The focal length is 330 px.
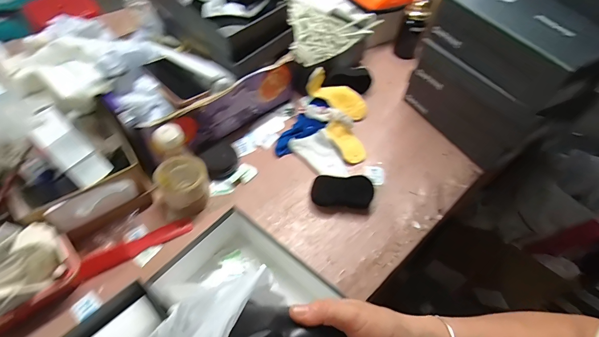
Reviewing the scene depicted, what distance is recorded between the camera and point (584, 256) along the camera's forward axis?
876 millimetres

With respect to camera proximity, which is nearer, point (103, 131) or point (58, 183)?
point (58, 183)

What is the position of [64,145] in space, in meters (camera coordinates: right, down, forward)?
(-0.388, -0.039, 0.544)

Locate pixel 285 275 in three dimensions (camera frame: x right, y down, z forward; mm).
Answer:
(-26, 190, 581)

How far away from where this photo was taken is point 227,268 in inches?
22.58

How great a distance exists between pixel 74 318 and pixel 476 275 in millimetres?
1145

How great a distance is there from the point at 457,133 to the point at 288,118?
1.313 ft

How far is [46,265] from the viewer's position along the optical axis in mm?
487

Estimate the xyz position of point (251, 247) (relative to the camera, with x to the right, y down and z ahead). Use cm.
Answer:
(-8.9, 14.6, 60.5)

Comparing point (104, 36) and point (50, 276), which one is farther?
point (104, 36)

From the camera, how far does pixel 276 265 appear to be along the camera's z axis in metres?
0.592

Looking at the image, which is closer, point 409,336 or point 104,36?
point 409,336

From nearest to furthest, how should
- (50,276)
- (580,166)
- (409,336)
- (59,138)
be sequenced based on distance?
(409,336)
(50,276)
(59,138)
(580,166)

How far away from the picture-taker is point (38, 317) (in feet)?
1.684

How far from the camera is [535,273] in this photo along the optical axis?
0.992 m

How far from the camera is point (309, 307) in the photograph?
285 mm

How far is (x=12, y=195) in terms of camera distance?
0.530 metres

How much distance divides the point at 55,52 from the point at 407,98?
814mm

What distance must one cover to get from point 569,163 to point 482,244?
1.114 ft

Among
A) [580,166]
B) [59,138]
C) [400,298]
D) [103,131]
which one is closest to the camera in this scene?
[59,138]

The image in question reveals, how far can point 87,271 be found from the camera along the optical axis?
1.798ft

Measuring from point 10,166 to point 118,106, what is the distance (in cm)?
19.0

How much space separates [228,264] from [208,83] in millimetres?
357
